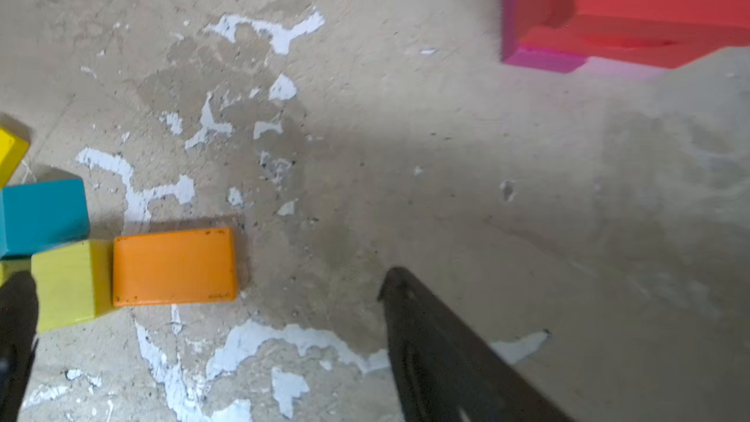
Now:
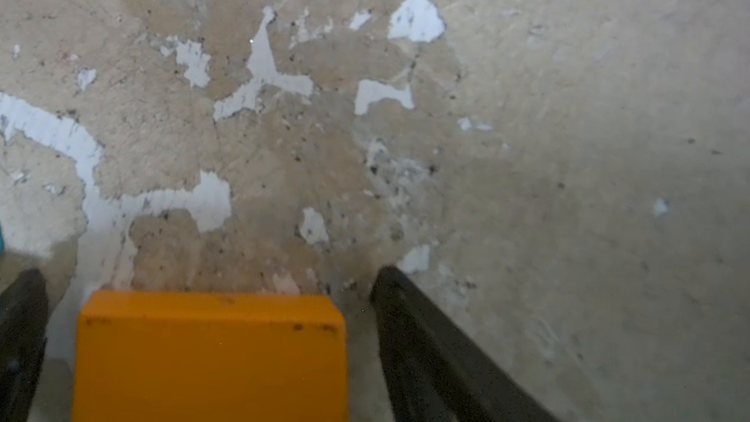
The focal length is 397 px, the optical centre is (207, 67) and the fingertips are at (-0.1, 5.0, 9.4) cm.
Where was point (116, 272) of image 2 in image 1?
[141, 226]
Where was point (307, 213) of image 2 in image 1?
[231, 190]
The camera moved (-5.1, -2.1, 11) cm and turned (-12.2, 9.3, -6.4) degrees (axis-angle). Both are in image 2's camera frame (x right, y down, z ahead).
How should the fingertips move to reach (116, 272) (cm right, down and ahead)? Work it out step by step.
Match in image 1: (141, 226)
Lens distortion: small
Without the rotation = (141, 226) rotated by (12.2, -9.3, 6.4) degrees = (65, 127)
Parallax in y = 127 - 272 = -145 px
Pixels from centre = 127 - 67 = 60 px
Depth = (focal length * move down - pixels from centre * move ahead) / parallax = (397 * (-2.1) - 60 * 11) / (-145) = (-833.7 - 660) / (-145) = -1493.7 / (-145) = 10.3 cm
Right of the camera: about -2.4 cm
Down from the camera: about 5.0 cm
From the fingertips = (right, down, depth) - fingertips = (-2.4, 5.0, 10.3) - (-0.1, 5.0, 9.4) = (-2.3, 0.0, 0.9) cm
Between the fingers? maybe
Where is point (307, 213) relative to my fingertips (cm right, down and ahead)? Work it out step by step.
Match in image 1: (231, 190)
Lens distortion: small
Without the rotation = (231, 190) rotated by (12.2, -9.3, 6.4) degrees = (158, 101)
Parallax in x = 158 - 307 = -149 px
Pixels from centre = 158 - 207 = -49 px
Depth = (focal length * move right - pixels from centre * move ahead) / parallax = (397 * (-5.1) - (-49) * 11) / (-149) = (-2024.7 - (-539)) / (-149) = -1485.7 / (-149) = 10.0 cm
Right of the camera: about 2.5 cm
Down from the camera: about 3.4 cm
From the fingertips = (right, down, depth) - fingertips = (2.5, 3.4, 10.0) - (-0.1, 5.0, 9.4) = (2.6, -1.6, 0.6) cm
Between the fingers? maybe
